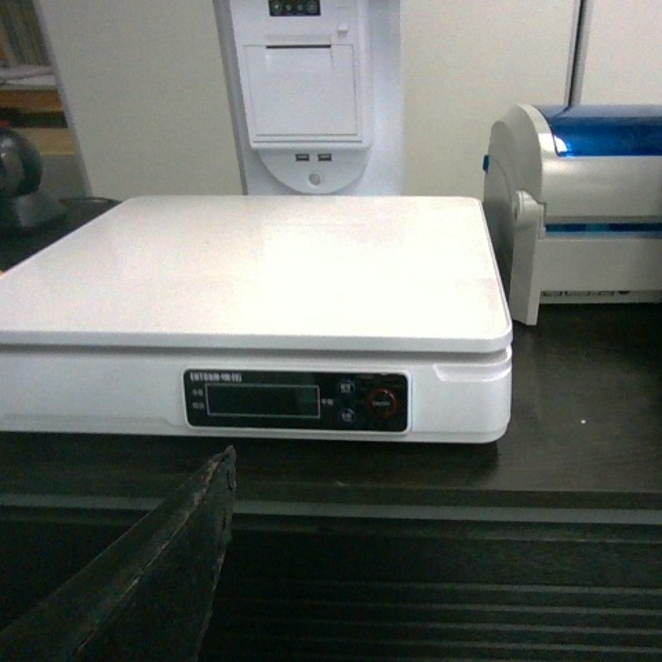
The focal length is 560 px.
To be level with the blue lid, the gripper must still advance 39.7 cm.
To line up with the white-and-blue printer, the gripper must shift right.
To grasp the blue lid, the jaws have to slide right.
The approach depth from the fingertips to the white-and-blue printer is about 37.0 cm.
